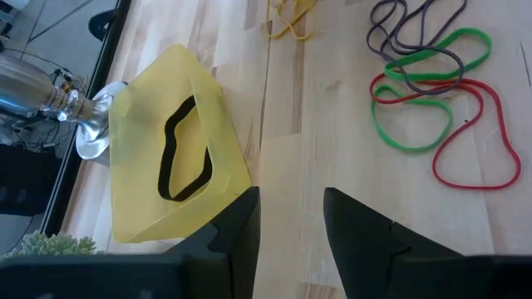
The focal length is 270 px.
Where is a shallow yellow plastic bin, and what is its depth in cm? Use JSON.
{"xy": [193, 212], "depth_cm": 22.6}
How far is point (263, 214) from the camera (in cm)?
24.8
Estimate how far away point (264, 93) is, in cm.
29.3
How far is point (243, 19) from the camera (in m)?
0.352
